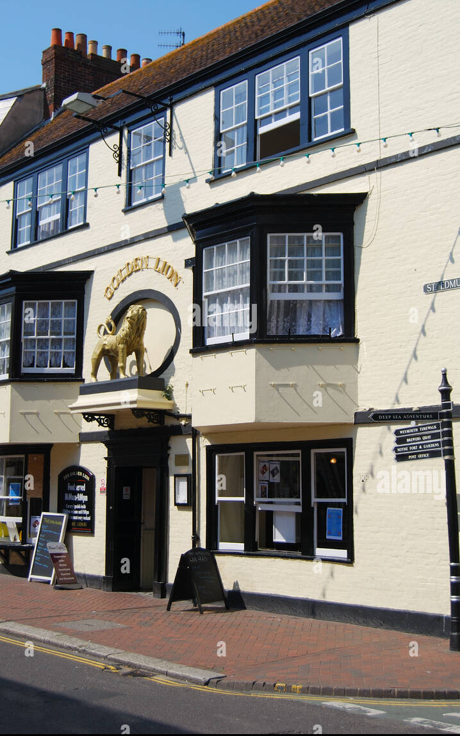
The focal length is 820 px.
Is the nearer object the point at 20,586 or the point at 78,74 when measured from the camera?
the point at 20,586

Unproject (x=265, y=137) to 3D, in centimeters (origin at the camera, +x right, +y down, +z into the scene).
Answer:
(62, -404, 1436)

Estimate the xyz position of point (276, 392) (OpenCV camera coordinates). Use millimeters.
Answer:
(700, 361, 12435)

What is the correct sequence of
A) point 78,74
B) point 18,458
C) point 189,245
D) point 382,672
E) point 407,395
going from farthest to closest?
point 78,74
point 18,458
point 189,245
point 407,395
point 382,672

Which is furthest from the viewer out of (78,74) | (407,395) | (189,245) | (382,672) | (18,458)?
(78,74)

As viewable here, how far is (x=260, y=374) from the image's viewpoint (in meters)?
12.5

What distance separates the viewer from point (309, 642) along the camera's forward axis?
34.6 ft

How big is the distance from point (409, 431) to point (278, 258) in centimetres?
388

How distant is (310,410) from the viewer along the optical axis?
12.3 metres

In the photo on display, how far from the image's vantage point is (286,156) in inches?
536

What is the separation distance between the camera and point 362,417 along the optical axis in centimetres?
1210

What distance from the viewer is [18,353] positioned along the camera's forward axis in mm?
17706

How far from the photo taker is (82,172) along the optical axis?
18.0 meters

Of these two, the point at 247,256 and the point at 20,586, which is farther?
the point at 20,586

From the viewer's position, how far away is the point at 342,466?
1251cm

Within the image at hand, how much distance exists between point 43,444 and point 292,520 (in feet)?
22.1

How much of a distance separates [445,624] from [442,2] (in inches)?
338

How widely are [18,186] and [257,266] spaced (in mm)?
9523

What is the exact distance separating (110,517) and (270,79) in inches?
341

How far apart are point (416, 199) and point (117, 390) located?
6.50 metres

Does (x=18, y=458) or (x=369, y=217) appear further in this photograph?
(x=18, y=458)

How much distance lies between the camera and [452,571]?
987cm

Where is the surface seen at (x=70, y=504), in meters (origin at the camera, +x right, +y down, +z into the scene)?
(-3.34, 2.84, 17.27)
